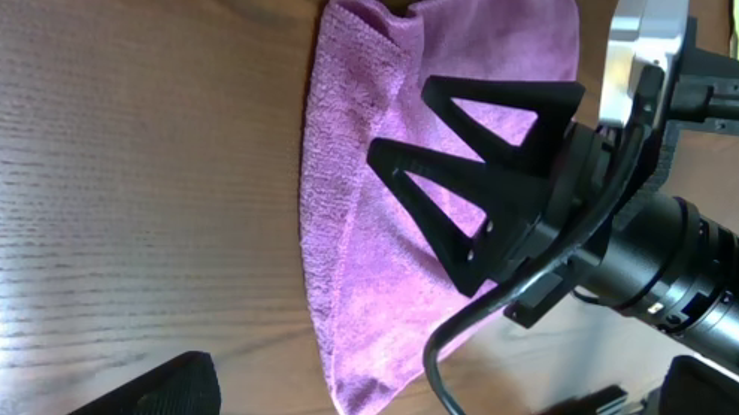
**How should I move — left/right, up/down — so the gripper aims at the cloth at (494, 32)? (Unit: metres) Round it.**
0.04m to the right, 0.03m up

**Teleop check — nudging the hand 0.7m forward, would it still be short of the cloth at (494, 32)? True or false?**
false

